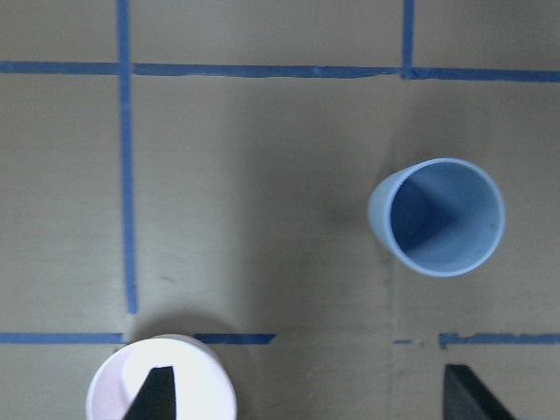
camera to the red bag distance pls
Red bag not visible.
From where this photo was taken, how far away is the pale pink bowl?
About 40.2 cm.
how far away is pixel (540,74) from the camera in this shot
About 40.9 cm.
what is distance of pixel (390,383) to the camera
About 43.4 cm.
